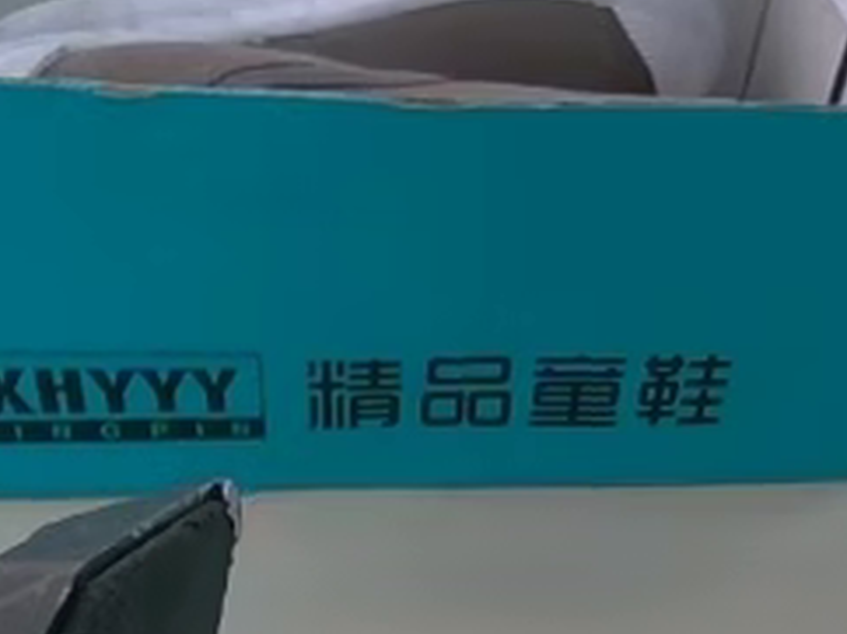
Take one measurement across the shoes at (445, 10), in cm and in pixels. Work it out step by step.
Physical span ≈ 14.7 cm
Endpoints: (26, 10), (722, 10)
Span in the image = 722 - 26 = 696 px
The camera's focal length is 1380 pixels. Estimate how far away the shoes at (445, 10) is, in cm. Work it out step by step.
Depth = focal length * physical span / span in the image = 1380 * 14.7 / 696 = 29.1 cm
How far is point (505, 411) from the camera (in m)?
0.265
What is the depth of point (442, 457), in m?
0.272
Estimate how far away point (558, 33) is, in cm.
30.0
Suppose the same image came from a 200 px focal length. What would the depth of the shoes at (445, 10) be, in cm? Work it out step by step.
Depth = focal length * physical span / span in the image = 200 * 14.7 / 696 = 4.2 cm
